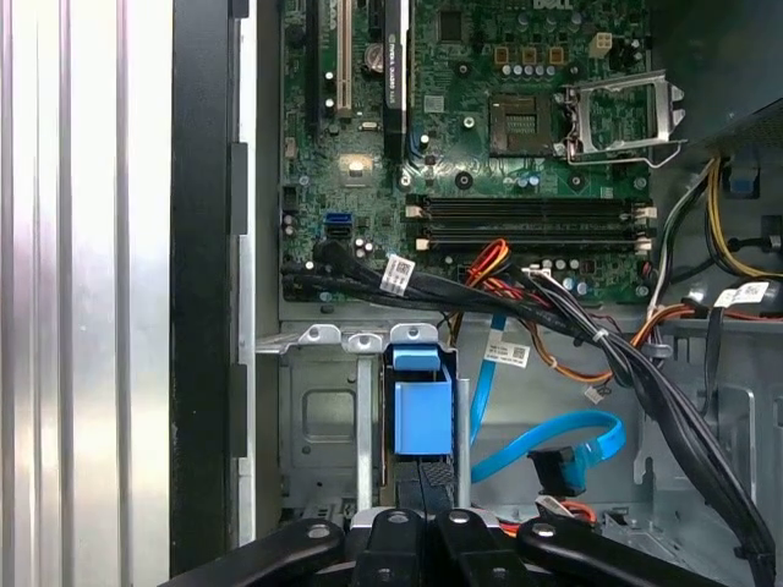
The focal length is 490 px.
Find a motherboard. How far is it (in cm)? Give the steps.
Pixel: (428, 122)
Opposite edges: (282, 152), (631, 152)
Size in the image = 631 - 282 = 349 px
Actual size ≈ 22.6 cm
Distance = focal length · actual size / size in the image = 490 · 22.6 / 349 = 31.7 cm
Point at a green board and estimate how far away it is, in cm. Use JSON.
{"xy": [474, 36], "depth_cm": 32.1}
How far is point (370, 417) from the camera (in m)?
0.18
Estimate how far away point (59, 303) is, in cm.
33.3
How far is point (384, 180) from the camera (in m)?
0.32
